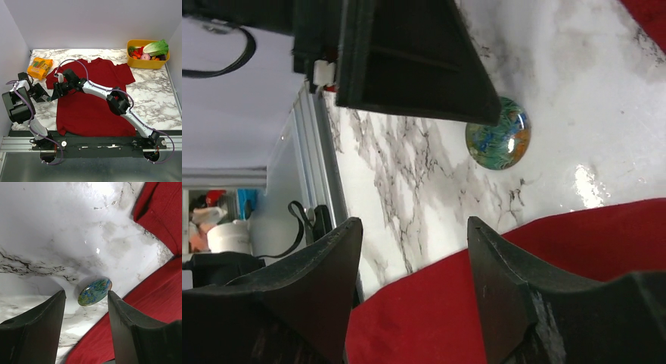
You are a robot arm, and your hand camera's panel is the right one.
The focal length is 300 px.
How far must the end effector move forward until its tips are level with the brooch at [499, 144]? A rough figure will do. ~5 centimeters
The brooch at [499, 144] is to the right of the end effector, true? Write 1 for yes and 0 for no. 1
